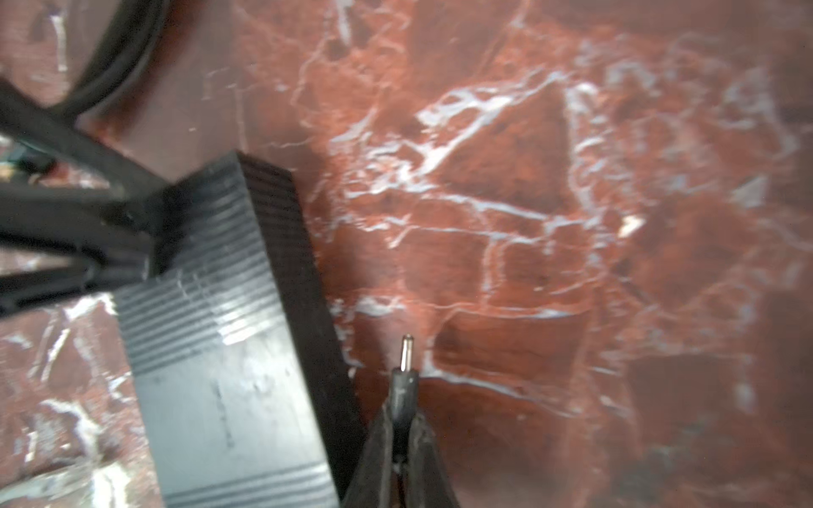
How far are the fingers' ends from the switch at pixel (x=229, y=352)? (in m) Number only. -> 0.055
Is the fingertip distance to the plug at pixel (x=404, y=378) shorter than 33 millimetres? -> yes
